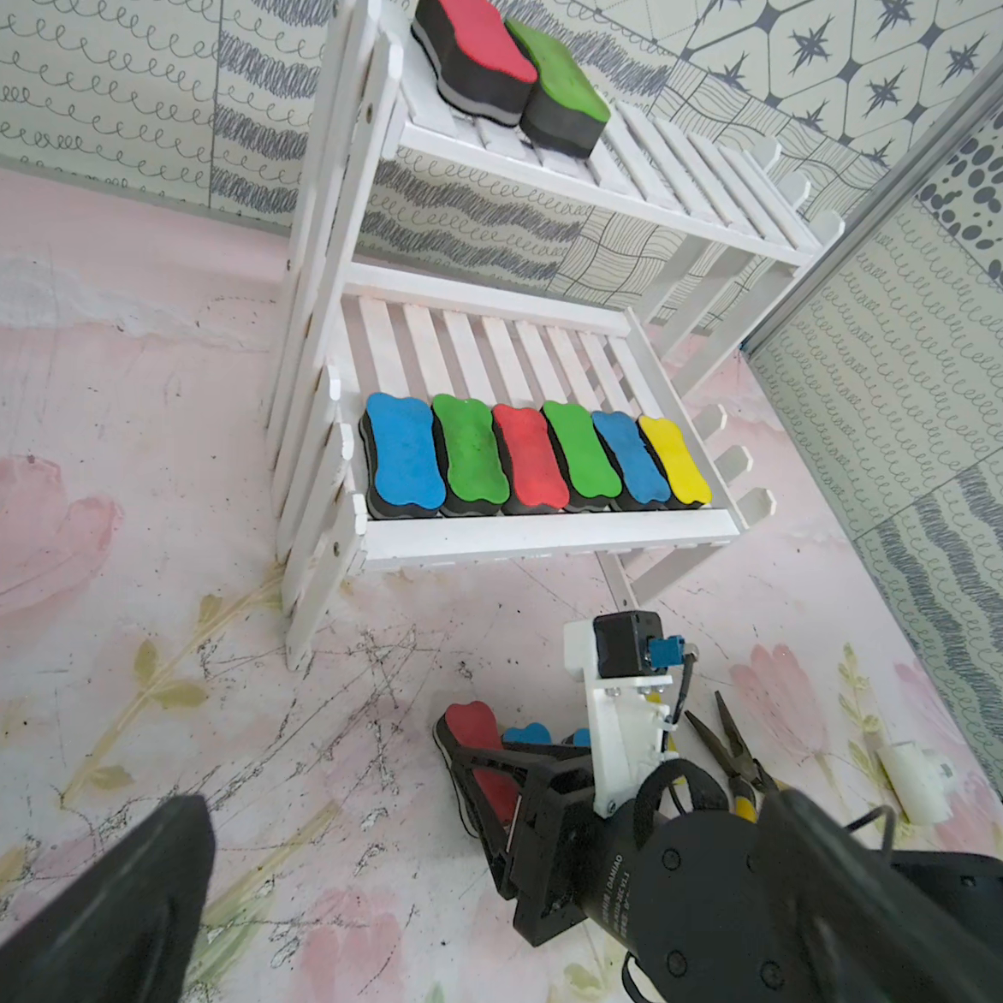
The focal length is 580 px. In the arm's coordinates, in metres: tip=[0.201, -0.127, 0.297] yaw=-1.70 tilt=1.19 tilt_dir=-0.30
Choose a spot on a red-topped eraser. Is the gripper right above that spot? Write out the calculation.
Red-topped eraser: pixel (520, 425)
Where the gripper would land: (270, 947)
Gap right in the image ≈ 0.076 m
Gap up in the image ≈ 0.236 m
Image right, in the arm's axes = (cos(yaw), sin(yaw)) = (cos(-1.70), sin(-1.70)) = (-0.129, -0.992)
Image up, in the arm's axes = (-sin(yaw), cos(yaw)) = (0.992, -0.129)
Move = gap right × image right + gap up × image up = 0.076 × (-0.129, -0.992) + 0.236 × (0.992, -0.129) = (0.224, -0.106) m
New position = tip + move = (0.201, -0.127) + (0.224, -0.106) = (0.425, -0.233) m
Distance to move = √(0.224² + (-0.106)²) = 0.248 m
Lined up (within 0.02 m)? 0.248 ≥ 0.02, so no
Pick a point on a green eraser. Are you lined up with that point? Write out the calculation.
Green eraser: pixel (480, 486)
Where the gripper would land: (270, 947)
Gap right in the image ≈ 0.051 m
Gap up in the image ≈ 0.183 m
Image right, in the arm's axes = (cos(yaw), sin(yaw)) = (cos(-1.70), sin(-1.70)) = (-0.129, -0.992)
Image up, in the arm's axes = (-sin(yaw), cos(yaw)) = (0.992, -0.129)
Move = gap right × image right + gap up × image up = 0.051 × (-0.129, -0.992) + 0.183 × (0.992, -0.129) = (0.175, -0.074) m
New position = tip + move = (0.201, -0.127) + (0.175, -0.074) = (0.376, -0.201) m
Distance to move = √(0.175² + (-0.074)²) = 0.190 m
Lined up (within 0.02 m)? 0.190 ≥ 0.02, so no
